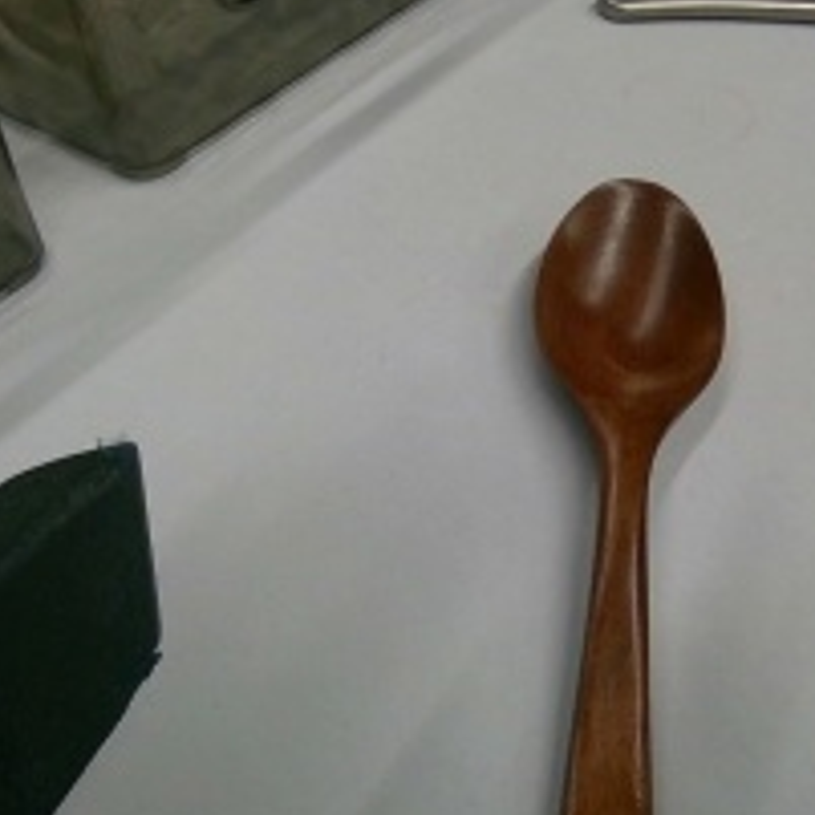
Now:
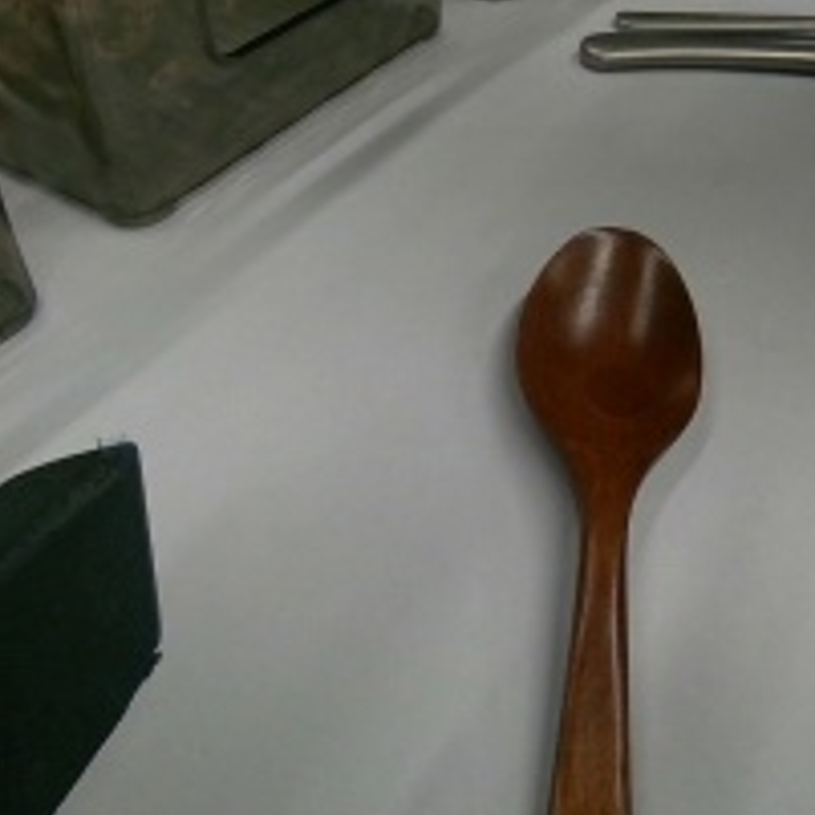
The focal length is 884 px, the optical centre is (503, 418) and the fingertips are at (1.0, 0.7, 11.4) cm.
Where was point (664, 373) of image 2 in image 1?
[685, 328]
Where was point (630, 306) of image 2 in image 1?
[651, 260]
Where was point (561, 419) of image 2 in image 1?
[580, 375]
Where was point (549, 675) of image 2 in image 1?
[567, 636]
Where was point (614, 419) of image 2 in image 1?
[634, 375]
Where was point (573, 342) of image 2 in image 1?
[592, 297]
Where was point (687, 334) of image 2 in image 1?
[708, 288]
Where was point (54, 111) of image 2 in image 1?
[60, 58]
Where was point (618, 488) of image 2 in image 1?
[638, 444]
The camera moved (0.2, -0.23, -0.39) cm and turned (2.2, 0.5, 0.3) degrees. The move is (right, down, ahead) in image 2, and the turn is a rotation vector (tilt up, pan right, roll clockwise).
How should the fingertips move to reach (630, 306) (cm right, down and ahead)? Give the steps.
Same point in image 1: (651, 260)
Lens distortion: small
With the camera's turn undone = (651, 260) rotated by (-2.2, -0.5, -0.3) degrees = (641, 294)
Disparity in y = 294 - 306 = -12 px
Pixels from centre = 294 - 418 = -124 px
Depth = (focal length × move down - pixels from centre × move ahead) / disparity = (884 × (-0.23) - (-124) × (-0.39)) / (-12) = (-203.32 - 48.36) / (-12) = -251.68 / (-12) = 21.0 cm
Right of the camera = (x - centre x) × depth / focal length = (630 - 503) × 21.0 / 884 = 3.0 cm
Down from the camera = (y - centre y) × depth / focal length = (306 - 418) × 21.0 / 884 = -2.7 cm
From the fingertips = (right, down, depth) - fingertips = (3.0, -2.7, 21.0) - (1.0, 0.7, 11.4) = (2.0, -3.4, 9.6) cm
Is that point where the fingertips would close? no
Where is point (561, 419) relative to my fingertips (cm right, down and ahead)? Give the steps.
Same point in image 1: (580, 375)
Lens distortion: small
With the camera's turn undone = (580, 375) rotated by (-2.2, -0.5, -0.3) degrees = (572, 409)
Disparity in x = 572 - 561 = 11 px
Pixels from centre = 572 - 503 = 69 px
Depth = (focal length × move right - pixels from centre × move ahead) / disparity = (884 × 0.2 - 69 × (-0.39)) / 11 = (176.8 - (-26.91)) / 11 = 203.71 / 11 = 18.5 cm
Right of the camera = (x - centre x) × depth / focal length = (561 - 503) × 18.5 / 884 = 1.2 cm
Down from the camera = (y - centre y) × depth / focal length = (419 - 418) × 18.5 / 884 = 0.0 cm
From the fingertips = (right, down, depth) - fingertips = (1.2, 0.0, 18.5) - (1.0, 0.7, 11.4) = (0.2, -0.7, 7.1) cm
Is that point where the fingertips would close? no
